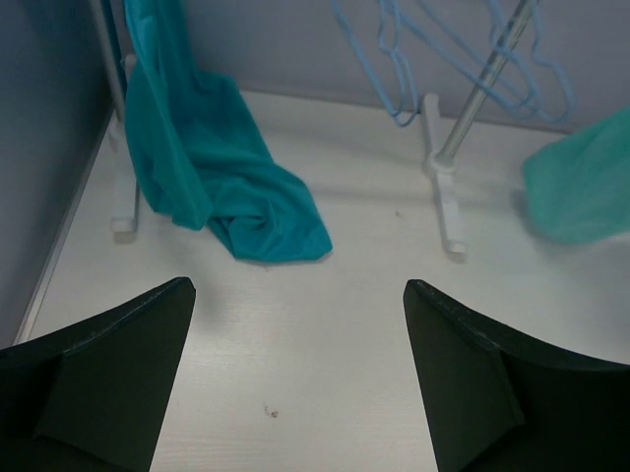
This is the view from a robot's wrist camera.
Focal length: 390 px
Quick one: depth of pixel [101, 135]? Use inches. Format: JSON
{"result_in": 24.6}
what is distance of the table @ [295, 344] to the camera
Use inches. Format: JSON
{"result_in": 19.2}
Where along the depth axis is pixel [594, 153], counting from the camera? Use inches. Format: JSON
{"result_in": 21.5}
